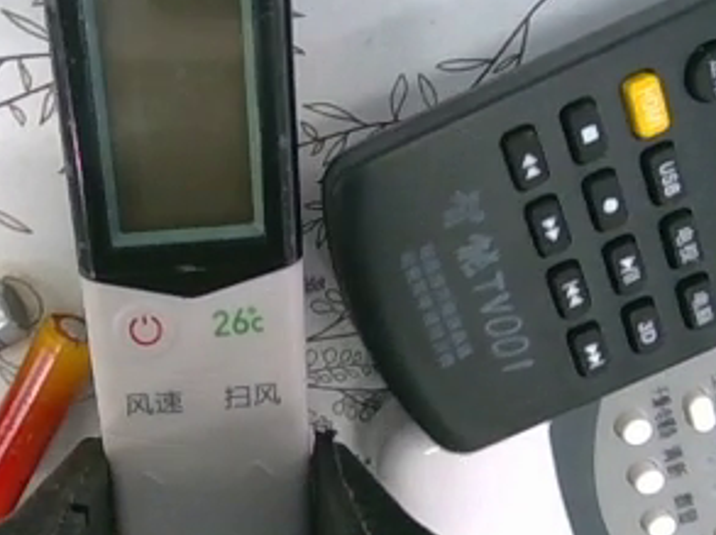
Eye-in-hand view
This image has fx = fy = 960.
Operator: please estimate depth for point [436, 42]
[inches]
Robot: 6 in.
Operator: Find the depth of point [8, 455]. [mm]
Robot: 145 mm.
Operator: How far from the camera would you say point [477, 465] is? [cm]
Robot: 15 cm.
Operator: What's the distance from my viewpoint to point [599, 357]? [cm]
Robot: 13 cm.
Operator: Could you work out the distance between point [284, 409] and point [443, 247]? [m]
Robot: 0.03 m.
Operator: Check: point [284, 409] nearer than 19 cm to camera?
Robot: Yes.
